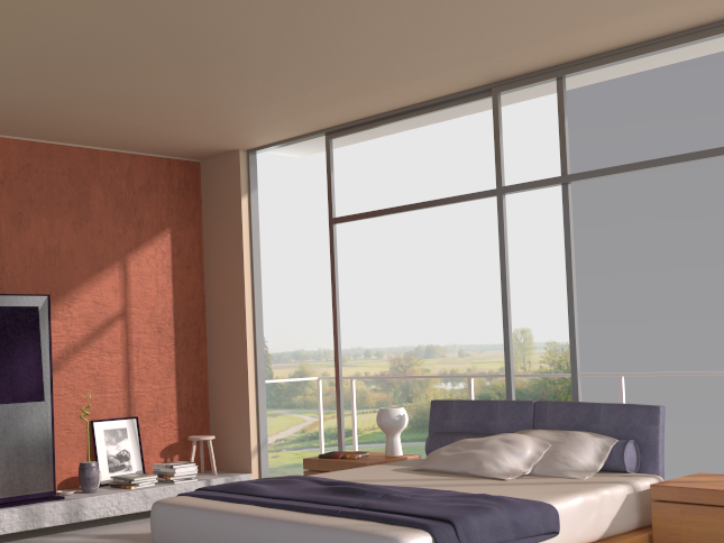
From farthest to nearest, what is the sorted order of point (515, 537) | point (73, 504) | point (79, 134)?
1. point (79, 134)
2. point (73, 504)
3. point (515, 537)

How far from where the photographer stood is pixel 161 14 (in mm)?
5320

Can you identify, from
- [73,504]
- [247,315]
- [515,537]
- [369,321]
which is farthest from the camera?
[369,321]

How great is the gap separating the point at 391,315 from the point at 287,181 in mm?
4427

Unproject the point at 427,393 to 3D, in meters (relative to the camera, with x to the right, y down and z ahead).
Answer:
(1.69, 3.18, 26.00)

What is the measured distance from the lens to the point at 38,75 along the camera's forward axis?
6.30 m

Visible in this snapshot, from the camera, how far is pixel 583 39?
6.25 meters

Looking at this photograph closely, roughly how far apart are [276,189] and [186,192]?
16.9m

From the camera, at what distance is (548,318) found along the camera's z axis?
26.6 meters

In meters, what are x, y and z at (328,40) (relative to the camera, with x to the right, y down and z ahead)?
(-0.20, -1.36, 5.96)

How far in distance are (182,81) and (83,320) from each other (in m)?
2.59

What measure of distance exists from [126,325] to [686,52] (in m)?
4.92

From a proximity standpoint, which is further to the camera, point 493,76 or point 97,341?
point 97,341

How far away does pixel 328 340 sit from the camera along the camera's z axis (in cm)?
2581

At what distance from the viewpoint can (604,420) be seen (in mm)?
5979

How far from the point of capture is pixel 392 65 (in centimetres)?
655

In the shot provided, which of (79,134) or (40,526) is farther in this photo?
(79,134)

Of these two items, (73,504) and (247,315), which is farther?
(247,315)

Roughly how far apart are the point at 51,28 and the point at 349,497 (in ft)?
9.88

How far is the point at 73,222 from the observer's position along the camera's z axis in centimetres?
825

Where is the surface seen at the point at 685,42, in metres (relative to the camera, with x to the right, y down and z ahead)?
(1.93, -1.37, 6.19)

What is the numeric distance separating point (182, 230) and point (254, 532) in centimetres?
489

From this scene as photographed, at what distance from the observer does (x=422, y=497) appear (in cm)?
479
